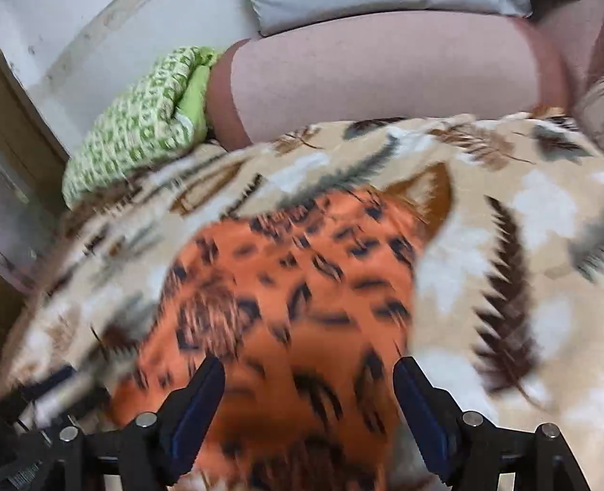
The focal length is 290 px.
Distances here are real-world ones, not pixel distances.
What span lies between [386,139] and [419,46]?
228 mm

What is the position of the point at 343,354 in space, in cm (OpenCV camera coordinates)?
(2.7, 7.0, 18.0)

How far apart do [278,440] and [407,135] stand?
442mm

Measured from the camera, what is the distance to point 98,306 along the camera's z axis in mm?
381

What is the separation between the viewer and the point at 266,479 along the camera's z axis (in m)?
0.140

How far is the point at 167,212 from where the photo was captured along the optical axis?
1.629 ft

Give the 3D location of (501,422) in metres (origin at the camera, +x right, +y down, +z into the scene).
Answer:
(0.149, 0.126, 0.149)

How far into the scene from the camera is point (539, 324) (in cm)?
18.5

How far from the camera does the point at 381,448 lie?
0.136 metres

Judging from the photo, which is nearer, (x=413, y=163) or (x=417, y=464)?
(x=417, y=464)

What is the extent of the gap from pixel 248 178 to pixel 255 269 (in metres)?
0.259

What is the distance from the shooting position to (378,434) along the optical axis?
0.463 ft

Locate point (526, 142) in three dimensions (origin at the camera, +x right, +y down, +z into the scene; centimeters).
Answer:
(34.9, -17.7, 33.9)

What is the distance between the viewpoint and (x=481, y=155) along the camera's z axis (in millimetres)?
346

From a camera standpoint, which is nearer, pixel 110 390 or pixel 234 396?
pixel 234 396

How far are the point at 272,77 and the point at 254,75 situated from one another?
0.040m

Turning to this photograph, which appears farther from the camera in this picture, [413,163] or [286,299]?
[413,163]

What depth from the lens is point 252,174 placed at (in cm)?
48.2

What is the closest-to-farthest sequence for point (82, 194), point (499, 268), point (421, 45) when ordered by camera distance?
point (499, 268) → point (421, 45) → point (82, 194)

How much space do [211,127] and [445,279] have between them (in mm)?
586

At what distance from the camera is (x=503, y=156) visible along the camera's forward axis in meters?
0.332

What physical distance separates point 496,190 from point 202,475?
0.438 m

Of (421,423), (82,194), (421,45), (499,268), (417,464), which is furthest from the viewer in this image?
(82,194)
